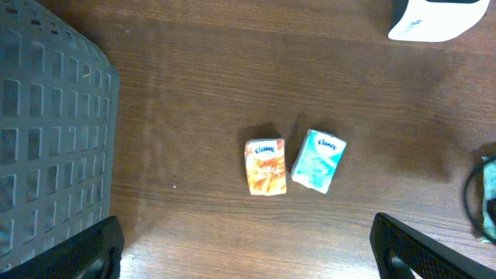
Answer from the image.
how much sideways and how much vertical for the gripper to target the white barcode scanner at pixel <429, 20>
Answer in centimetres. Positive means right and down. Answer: 22.0, -7.0
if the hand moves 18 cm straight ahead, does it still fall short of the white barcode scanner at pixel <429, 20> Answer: Yes.
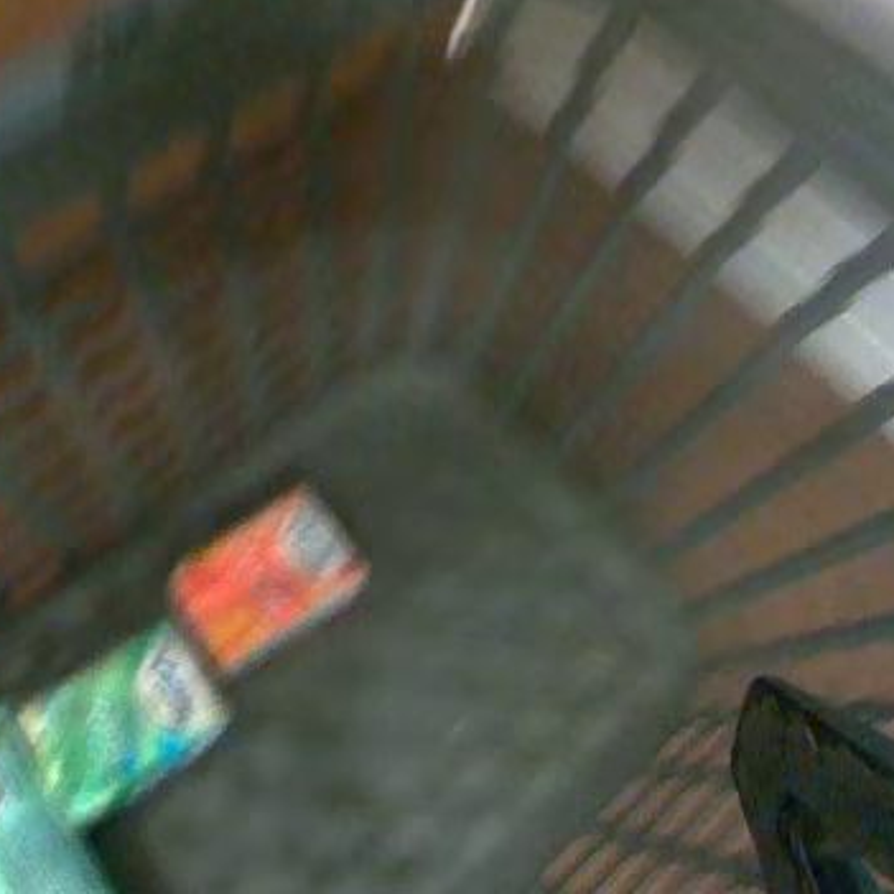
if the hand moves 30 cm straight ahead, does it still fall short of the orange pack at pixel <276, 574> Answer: No.
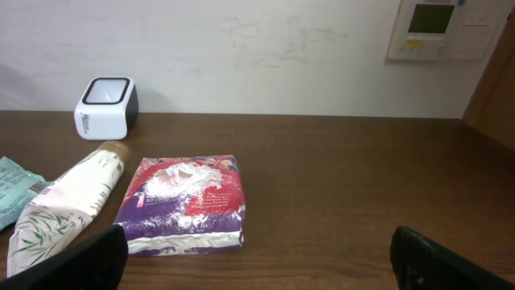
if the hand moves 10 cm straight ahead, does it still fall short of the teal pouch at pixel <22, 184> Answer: Yes.
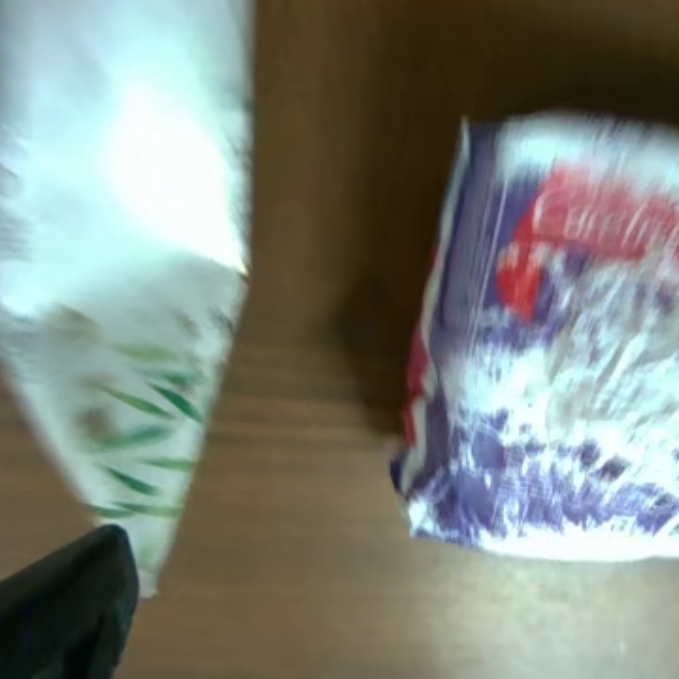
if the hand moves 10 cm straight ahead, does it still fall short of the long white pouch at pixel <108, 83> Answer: No.
